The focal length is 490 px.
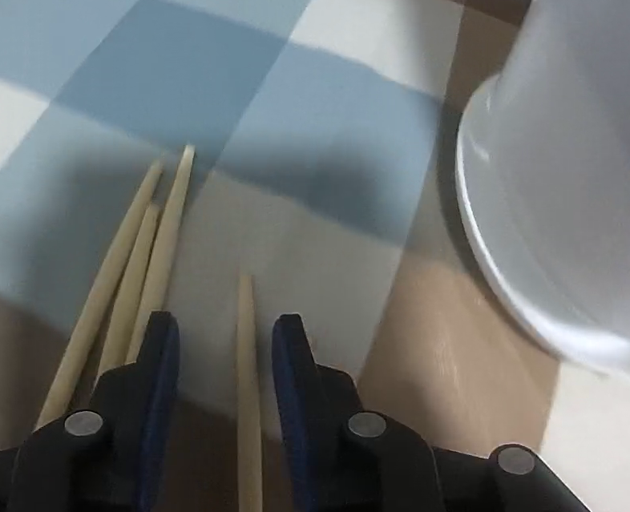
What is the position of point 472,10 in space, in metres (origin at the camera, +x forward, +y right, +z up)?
(0.189, 0.073, 0.103)

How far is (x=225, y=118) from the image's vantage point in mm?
148

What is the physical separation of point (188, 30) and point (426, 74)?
89mm

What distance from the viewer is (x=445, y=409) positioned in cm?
13.0

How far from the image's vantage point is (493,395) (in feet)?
0.438

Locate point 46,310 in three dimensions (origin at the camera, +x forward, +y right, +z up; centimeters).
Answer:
(11.7, -7.1, -1.6)

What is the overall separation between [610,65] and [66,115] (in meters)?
0.150

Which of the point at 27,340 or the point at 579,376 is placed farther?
the point at 579,376

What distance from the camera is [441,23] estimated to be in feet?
0.597

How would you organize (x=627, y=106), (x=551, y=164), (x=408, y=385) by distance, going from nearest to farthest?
(x=627, y=106), (x=551, y=164), (x=408, y=385)

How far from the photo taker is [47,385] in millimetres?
111

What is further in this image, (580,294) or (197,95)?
(197,95)

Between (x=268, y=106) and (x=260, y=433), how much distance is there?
0.326 ft

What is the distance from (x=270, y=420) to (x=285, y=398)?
0.090 ft

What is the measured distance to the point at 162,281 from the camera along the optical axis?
12.5 centimetres

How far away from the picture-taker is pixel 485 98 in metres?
0.143

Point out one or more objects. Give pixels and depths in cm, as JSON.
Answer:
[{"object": "tablecloth", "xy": [136, 30], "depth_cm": 15.5}]

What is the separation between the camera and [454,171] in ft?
0.515
